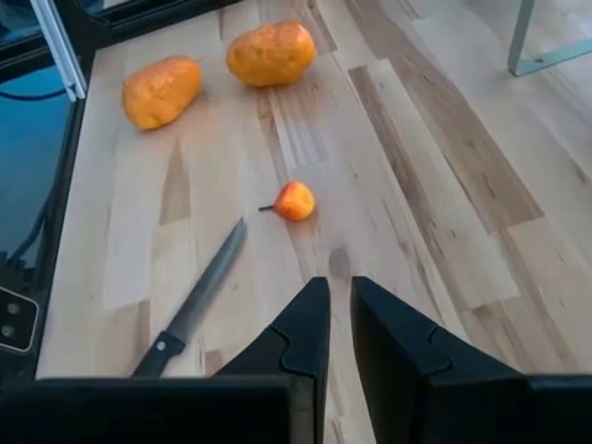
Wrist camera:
* **camera-to-pixel column 307, row 160 distance (centimeters):** 37
* **depth separation pixel column 472, row 328 to pixel column 176, row 299 (centimeters):** 7
* **the black-handled knife at column 194, row 300 depth (centimeters):** 31
* **nearer of pixel column 546, row 364 and pixel column 10, row 85:** pixel column 546, row 364
* **range to pixel column 185, row 19 (centimeters):** 57
* **pixel column 528, row 43 z-depth (centimeters):** 38
